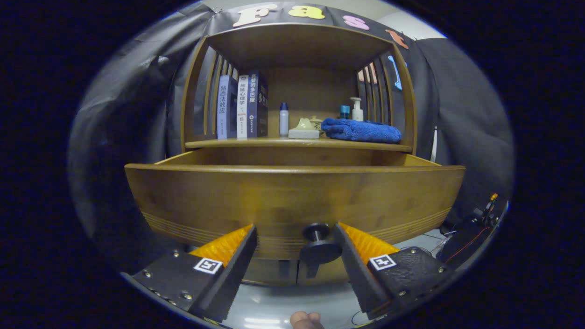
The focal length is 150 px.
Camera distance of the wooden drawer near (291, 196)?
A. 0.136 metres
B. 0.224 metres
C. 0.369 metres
A.
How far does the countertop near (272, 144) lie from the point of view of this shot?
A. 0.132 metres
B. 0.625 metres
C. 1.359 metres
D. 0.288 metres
D.
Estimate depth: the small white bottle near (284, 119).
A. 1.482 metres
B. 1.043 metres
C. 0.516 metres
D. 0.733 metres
C.
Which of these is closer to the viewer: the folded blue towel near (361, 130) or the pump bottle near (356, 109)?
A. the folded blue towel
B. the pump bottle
A.
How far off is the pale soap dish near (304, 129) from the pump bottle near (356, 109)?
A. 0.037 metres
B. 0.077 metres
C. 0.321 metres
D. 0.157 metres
C.
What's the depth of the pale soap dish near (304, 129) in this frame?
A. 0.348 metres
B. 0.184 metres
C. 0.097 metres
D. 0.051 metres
A.
